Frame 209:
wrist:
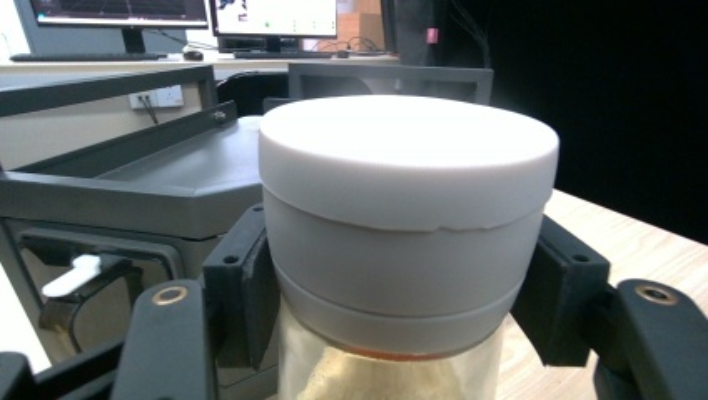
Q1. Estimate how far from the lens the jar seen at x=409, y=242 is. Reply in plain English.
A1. From where the picture was taken, the jar seen at x=409, y=242 is about 5.8 centimeters away.

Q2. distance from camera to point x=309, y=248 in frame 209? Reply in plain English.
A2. Point x=309, y=248 in frame 209 lies at roughly 6.4 centimeters from the camera.

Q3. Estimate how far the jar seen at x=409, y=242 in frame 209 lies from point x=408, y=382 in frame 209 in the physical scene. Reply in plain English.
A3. In the real scene, point x=408, y=382 in frame 209 and the jar seen at x=409, y=242 in frame 209 are separated by 3.1 centimeters, point to point.

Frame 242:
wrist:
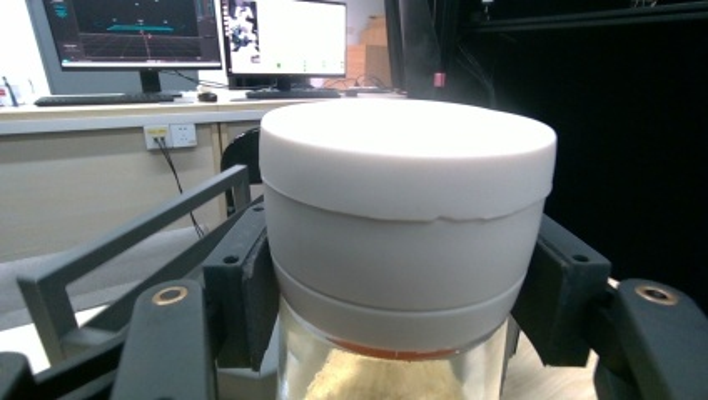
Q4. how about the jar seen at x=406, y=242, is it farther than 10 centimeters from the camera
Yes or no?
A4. no

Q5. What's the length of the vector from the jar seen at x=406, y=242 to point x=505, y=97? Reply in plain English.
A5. The real-world distance between the jar seen at x=406, y=242 and point x=505, y=97 is approximately 162.1 centimeters.

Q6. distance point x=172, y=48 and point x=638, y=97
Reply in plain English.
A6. The direct distance between point x=172, y=48 and point x=638, y=97 works out to 177.9 centimeters.

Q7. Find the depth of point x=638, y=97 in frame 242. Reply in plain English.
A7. The distance between the camera and point x=638, y=97 in frame 242 comes out to 107.7 centimeters.

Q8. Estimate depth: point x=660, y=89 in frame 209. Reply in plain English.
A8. Point x=660, y=89 in frame 209 has a depth from the camera of 100.8 centimeters.

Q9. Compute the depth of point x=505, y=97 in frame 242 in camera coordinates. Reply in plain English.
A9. The camera is separated from point x=505, y=97 in frame 242 by 149.1 centimeters.

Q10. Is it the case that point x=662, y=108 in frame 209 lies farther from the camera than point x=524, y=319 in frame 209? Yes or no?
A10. yes

